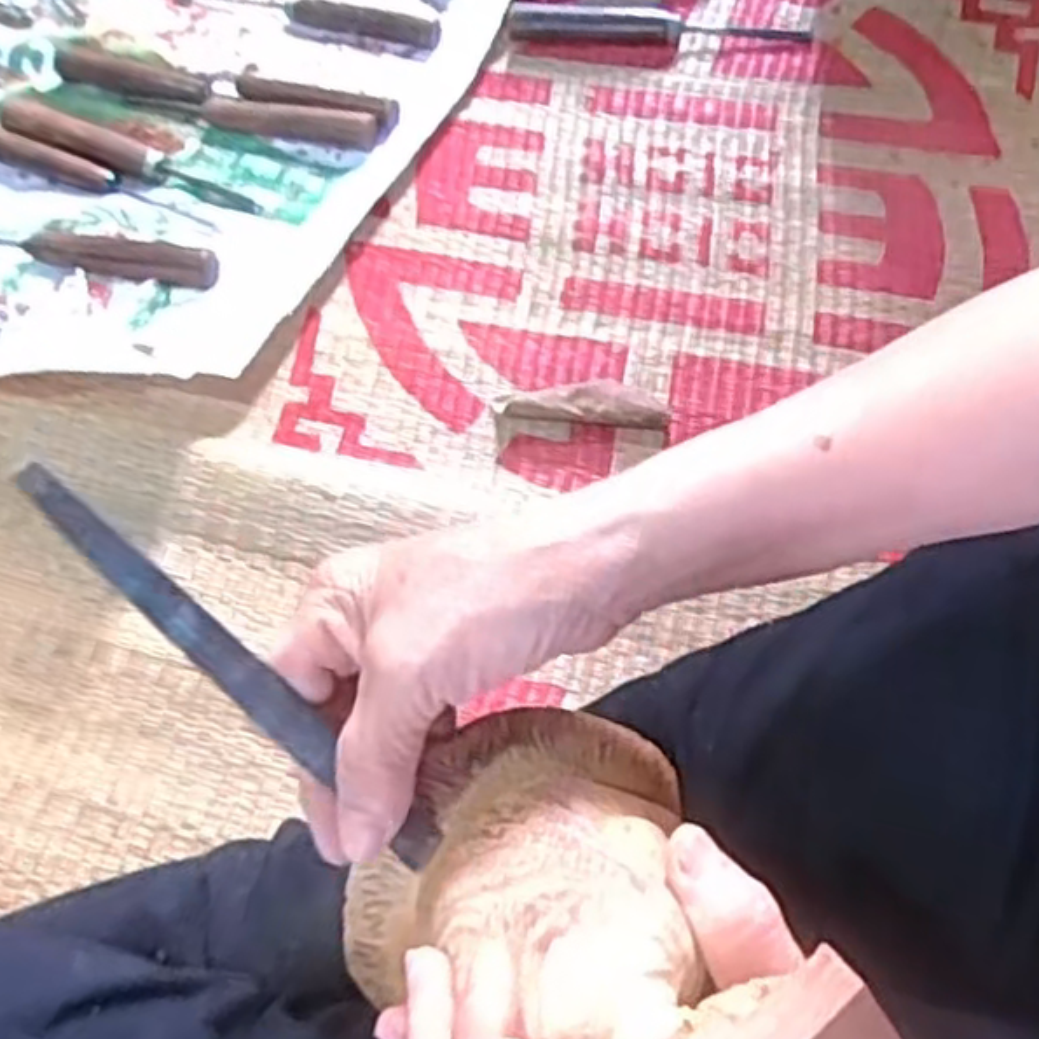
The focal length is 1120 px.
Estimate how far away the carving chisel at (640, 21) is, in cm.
70.3
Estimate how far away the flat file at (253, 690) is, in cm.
32.6
